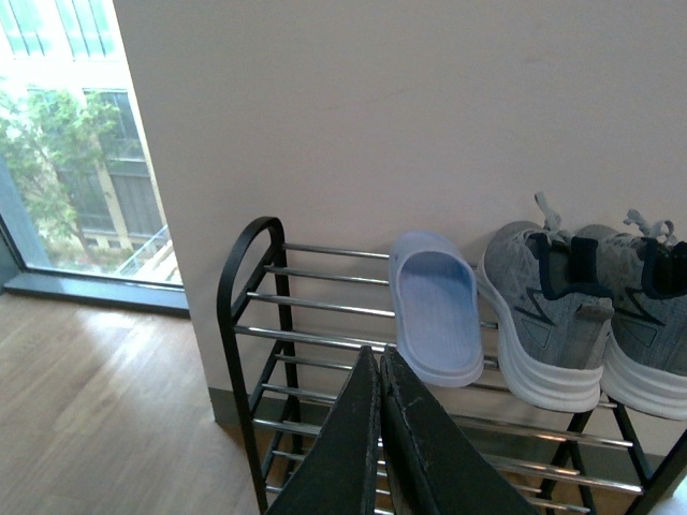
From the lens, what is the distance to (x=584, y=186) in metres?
0.506

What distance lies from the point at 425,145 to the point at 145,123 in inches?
14.41

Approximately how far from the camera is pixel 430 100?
1.597 feet

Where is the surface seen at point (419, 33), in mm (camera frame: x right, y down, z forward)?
(81, -245, 454)

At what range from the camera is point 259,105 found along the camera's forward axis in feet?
1.714

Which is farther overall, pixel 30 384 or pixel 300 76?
pixel 30 384

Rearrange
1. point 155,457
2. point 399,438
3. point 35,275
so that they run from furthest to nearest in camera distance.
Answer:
1. point 35,275
2. point 155,457
3. point 399,438

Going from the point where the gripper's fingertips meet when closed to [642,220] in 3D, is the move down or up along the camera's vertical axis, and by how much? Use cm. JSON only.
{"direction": "up", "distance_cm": 6.5}

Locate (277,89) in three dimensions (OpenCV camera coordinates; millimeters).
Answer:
(-79, -207, 509)

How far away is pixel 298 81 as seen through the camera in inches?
19.67

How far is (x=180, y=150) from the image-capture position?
573 mm

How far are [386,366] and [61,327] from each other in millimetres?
1415

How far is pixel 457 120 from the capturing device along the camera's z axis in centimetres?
49.4

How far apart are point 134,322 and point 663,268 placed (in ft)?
4.144

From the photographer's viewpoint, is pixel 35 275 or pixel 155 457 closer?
pixel 155 457

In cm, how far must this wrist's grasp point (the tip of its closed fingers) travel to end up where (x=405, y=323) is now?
31.9

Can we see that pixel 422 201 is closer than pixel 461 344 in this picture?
No

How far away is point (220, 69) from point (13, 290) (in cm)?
128.6

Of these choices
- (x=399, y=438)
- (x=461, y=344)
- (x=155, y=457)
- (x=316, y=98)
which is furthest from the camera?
(x=155, y=457)

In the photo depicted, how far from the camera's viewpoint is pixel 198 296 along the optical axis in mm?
705

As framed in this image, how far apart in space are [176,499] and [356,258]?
1.978ft

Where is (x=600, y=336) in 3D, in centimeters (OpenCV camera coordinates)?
(19.0, 5.5, 31.3)

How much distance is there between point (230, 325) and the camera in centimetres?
44.8

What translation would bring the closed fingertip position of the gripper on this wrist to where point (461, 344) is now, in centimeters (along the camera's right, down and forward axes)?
(10.2, 5.5, 29.9)

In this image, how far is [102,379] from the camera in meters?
1.063

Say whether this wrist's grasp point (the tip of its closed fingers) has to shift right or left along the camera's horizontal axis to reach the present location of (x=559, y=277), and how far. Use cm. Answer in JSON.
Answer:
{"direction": "right", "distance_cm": 18.0}

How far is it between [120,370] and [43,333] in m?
0.320
